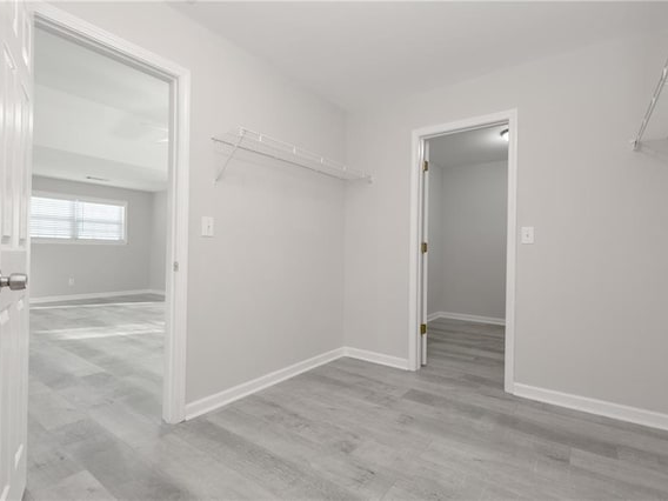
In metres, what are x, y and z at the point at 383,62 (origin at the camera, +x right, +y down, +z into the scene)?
(0.37, -1.39, 2.63)

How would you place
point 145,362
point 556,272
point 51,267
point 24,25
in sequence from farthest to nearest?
point 51,267, point 145,362, point 556,272, point 24,25

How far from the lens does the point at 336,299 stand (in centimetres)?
347

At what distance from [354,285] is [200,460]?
2058 mm

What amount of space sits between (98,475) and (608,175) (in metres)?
3.29

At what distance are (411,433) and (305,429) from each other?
603 millimetres

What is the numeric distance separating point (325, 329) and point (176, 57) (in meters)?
2.39

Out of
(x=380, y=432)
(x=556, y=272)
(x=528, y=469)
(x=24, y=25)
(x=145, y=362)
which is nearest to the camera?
(x=24, y=25)

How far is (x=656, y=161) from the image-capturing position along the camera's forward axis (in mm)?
2139

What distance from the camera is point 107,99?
3.52m

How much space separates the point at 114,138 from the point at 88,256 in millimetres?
3815

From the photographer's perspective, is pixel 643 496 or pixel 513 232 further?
pixel 513 232

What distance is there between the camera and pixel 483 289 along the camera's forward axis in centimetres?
538

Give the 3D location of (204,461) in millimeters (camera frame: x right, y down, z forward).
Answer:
(-630, 1025, 1739)

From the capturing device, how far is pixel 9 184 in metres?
1.19

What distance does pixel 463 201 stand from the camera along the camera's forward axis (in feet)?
18.4

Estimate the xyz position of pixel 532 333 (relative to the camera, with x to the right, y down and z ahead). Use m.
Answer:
(1.43, 0.60, 2.55)

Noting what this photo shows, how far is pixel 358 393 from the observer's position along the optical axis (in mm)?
2577

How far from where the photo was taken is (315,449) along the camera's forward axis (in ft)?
6.05

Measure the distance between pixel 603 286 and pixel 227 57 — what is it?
2.93 m

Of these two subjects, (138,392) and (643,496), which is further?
(138,392)

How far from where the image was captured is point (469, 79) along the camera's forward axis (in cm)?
284
